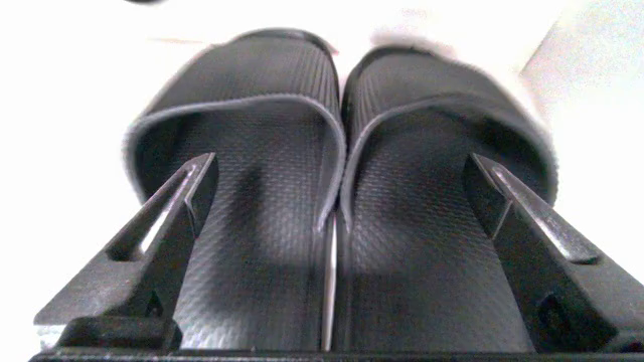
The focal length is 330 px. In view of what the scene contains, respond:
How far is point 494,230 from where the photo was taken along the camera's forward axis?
103 millimetres

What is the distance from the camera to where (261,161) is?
6.28 inches

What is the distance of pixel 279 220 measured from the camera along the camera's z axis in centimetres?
14.6

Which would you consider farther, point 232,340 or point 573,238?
point 232,340

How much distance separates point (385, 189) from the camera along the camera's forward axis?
14.8cm

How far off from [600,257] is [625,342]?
0.020 m

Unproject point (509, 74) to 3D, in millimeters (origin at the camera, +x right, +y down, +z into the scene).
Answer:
(125, -70, 218)

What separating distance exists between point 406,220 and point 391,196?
1.2cm

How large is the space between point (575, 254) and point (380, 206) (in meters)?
0.076

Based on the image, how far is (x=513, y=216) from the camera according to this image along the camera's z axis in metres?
0.093

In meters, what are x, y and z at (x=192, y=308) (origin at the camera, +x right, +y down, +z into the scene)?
(-0.050, 0.049, 0.124)

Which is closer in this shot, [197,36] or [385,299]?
[385,299]

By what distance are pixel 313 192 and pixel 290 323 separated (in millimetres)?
57

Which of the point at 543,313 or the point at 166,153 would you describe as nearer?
the point at 543,313

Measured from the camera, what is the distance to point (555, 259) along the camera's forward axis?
77 mm

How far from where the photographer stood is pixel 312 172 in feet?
0.515

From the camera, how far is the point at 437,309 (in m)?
0.127

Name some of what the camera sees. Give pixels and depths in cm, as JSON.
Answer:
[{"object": "black slippers", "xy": [302, 201], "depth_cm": 15.0}]
